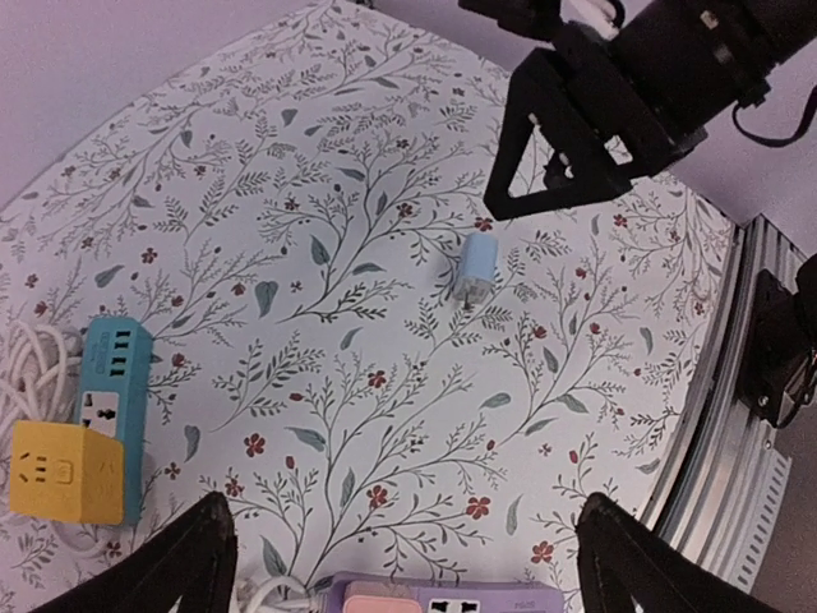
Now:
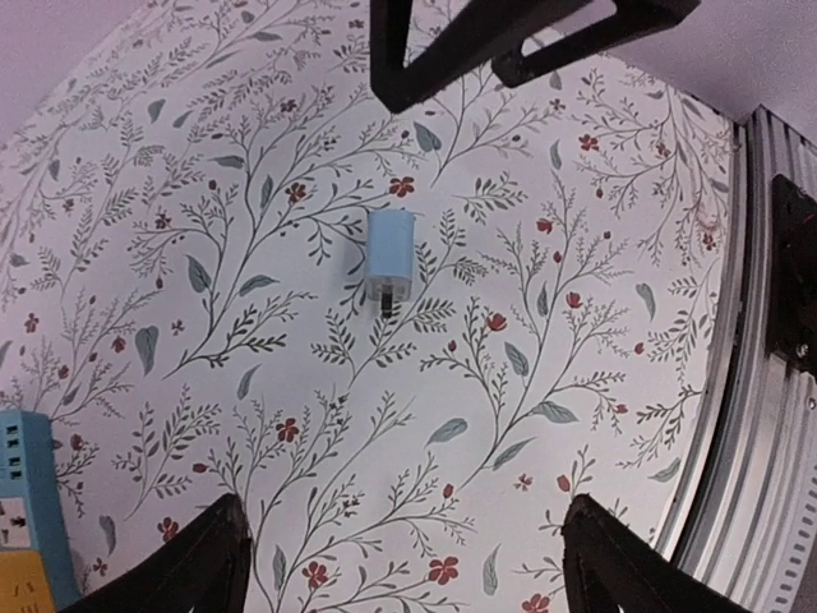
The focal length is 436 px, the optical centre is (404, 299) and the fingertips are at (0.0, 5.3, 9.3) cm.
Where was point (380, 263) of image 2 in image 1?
[473, 269]
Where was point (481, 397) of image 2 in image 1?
[523, 382]
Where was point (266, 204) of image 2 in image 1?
[380, 213]
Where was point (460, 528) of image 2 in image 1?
[495, 475]
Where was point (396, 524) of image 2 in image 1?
[448, 464]
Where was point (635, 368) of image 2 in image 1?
[633, 385]
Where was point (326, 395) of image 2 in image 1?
[411, 358]
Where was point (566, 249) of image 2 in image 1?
[593, 292]
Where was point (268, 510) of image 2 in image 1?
[349, 438]
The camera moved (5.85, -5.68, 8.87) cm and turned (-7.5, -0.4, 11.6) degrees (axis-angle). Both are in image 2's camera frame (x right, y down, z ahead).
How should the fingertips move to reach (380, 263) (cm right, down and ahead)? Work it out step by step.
In image 1: (473, 269)
Lens distortion: small
Corrected for the turn = (473, 269) rotated by (7.5, 0.4, -11.6) degrees = (464, 197)
Disparity in x = 464 - 380 = 84 px
Pixels from centre = 464 - 404 = 60 px
Depth = (focal length * move right - pixels from centre * move ahead) / disparity = (436 * 5.85 - 60 * 8.87) / 84 = (2550.6 - 532.2) / 84 = 2018.4 / 84 = 24.0 cm
Right of the camera = (x - centre x) * depth / focal length = (380 - 404) * 24.0 / 436 = -1.3 cm
Down from the camera = (y - centre y) * depth / focal length = (263 - 299) * 24.0 / 436 = -2.0 cm
From the fingertips = (right, down, depth) - fingertips = (-1.3, -2.0, 24.0) - (0.0, 5.3, 9.3) = (-1.3, -7.3, 14.7) cm
Between the fingers? no
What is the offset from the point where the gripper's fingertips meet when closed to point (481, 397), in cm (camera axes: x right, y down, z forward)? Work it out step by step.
In image 1: (523, 382)
Lens distortion: small
Corrected for the turn = (523, 382) rotated by (7.5, 0.4, -11.6) degrees = (533, 299)
Disparity in y = 299 - 397 = -98 px
Pixels from centre = 299 - 299 = 0 px
Depth = (focal length * move down - pixels from centre * move ahead) / disparity = (436 * (-5.68) - 0 * 8.87) / (-98) = (-2476.48 - 0) / (-98) = -2476.48 / (-98) = 25.3 cm
Right of the camera: about 4.6 cm
Down from the camera: about 5.8 cm
From the fingertips = (right, down, depth) - fingertips = (4.6, 5.8, 25.3) - (0.0, 5.3, 9.3) = (4.6, 0.5, 16.0) cm
Between the fingers? no
